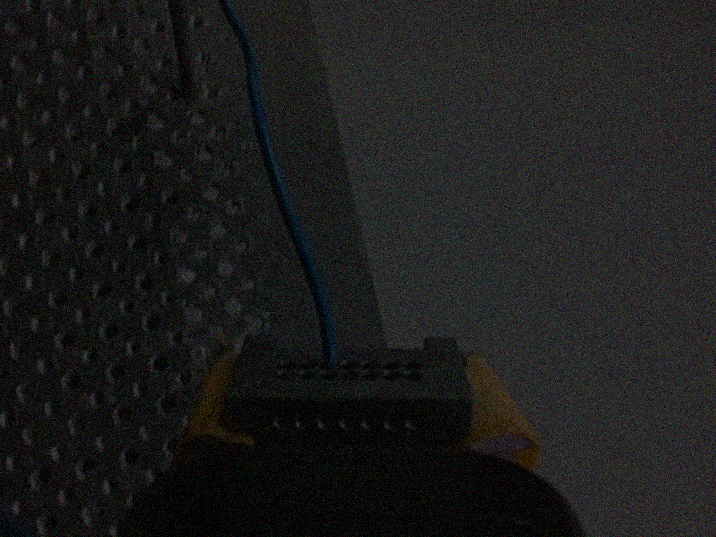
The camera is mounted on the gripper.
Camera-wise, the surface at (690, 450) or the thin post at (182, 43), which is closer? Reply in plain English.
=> In this photo, of the surface at (690, 450) and the thin post at (182, 43), the one closer to the camera is the thin post at (182, 43).
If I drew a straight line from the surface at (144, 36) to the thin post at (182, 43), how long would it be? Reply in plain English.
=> Measured point to point, the surface at (144, 36) and the thin post at (182, 43) are 54mm apart.
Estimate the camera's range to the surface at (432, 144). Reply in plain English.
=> The depth of the surface at (432, 144) is 374mm.
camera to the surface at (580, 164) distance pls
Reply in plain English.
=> From where the picture was taken, the surface at (580, 164) is about 389mm away.
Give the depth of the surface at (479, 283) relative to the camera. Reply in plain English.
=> Looking through the camera, the surface at (479, 283) is about 362mm away.
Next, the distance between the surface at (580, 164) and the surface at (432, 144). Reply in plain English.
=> The Euclidean distance from the surface at (580, 164) to the surface at (432, 144) measures 87mm.
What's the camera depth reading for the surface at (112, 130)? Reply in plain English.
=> The surface at (112, 130) has a depth from the camera of 342mm.
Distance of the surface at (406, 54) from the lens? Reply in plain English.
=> Along the camera's viewing axis, the surface at (406, 54) is 385mm out.
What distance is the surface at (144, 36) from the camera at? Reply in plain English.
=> The distance between the lens and the surface at (144, 36) is 351mm.
